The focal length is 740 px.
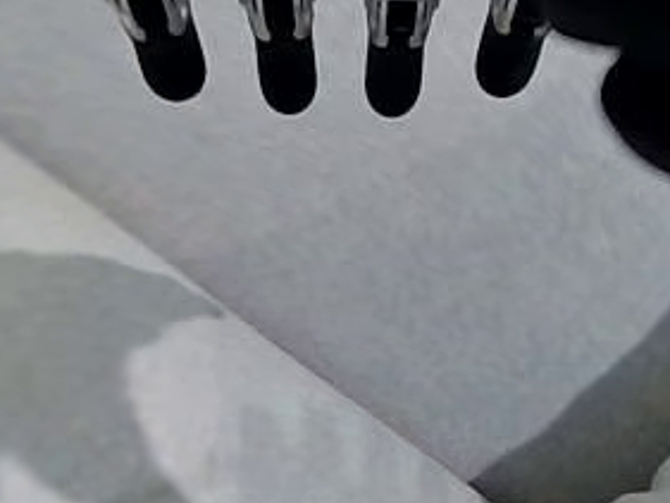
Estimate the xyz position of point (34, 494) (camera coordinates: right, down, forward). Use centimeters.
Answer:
(-8.4, 6.9, 21.5)

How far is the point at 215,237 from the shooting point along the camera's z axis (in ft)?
1.080

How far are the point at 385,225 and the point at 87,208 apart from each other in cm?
12.7

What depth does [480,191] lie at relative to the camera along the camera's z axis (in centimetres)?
31.5

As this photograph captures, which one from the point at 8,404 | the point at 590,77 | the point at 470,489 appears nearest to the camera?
the point at 8,404

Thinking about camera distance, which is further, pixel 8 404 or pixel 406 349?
pixel 406 349

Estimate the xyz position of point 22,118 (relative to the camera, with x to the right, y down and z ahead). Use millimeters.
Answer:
(-128, -55, 320)

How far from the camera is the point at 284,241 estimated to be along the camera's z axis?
1.077 feet

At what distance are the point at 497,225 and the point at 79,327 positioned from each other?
0.172 meters

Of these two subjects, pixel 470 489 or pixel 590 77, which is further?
pixel 470 489

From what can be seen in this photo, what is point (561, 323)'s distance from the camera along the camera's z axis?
328 mm

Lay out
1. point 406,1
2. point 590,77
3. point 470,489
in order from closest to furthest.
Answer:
point 406,1, point 590,77, point 470,489

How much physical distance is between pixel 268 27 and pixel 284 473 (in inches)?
6.80

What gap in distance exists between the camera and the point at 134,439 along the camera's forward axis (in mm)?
250

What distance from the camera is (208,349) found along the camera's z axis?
307 millimetres

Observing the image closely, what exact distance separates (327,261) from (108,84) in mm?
116

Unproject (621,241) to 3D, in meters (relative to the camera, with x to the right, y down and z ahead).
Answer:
(0.124, -0.004, 0.316)

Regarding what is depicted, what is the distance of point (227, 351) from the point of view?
1.029 feet

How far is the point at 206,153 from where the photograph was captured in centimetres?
32.0

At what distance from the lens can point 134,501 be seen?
9.18 inches

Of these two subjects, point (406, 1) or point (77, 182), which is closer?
point (406, 1)

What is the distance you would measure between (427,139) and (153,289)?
130 mm

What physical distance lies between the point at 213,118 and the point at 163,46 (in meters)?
0.155
